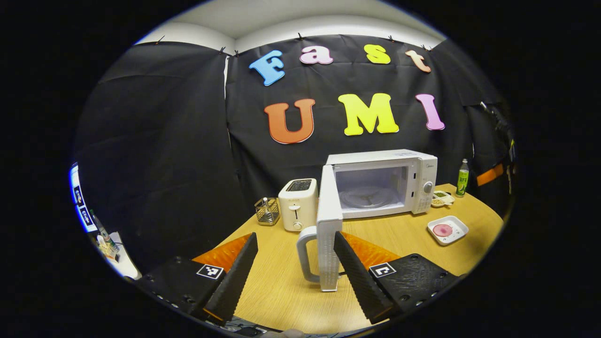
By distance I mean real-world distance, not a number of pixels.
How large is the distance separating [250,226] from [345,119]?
2.473ft

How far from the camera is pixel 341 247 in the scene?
116mm

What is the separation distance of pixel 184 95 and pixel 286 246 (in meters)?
0.942

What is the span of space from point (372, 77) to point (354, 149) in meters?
0.554

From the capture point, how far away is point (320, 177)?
2.677 feet

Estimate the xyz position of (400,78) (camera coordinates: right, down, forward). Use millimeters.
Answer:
(650, -676, 620)

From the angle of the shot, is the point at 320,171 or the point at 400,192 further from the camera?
the point at 320,171

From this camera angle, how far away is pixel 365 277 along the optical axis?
2.46 inches

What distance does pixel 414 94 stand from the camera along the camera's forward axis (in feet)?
2.010

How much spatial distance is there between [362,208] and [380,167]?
18.5cm

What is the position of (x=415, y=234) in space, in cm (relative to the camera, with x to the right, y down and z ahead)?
(34.6, 21.3, 30.8)

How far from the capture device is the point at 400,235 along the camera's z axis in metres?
0.329

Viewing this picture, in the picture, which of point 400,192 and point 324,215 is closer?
point 324,215

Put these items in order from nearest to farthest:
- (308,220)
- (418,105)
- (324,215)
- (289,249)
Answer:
1. (324,215)
2. (289,249)
3. (308,220)
4. (418,105)

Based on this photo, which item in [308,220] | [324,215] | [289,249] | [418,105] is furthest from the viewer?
[418,105]

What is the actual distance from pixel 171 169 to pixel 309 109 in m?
0.815

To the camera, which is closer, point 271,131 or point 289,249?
point 289,249

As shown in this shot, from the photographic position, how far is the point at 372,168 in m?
0.406

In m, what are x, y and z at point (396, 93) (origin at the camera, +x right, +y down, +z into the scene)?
(0.588, -0.538, 0.656)

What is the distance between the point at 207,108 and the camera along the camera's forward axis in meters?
0.677

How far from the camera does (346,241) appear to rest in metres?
0.114

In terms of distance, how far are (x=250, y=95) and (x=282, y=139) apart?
1.333ft

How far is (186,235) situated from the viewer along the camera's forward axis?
1.828 feet
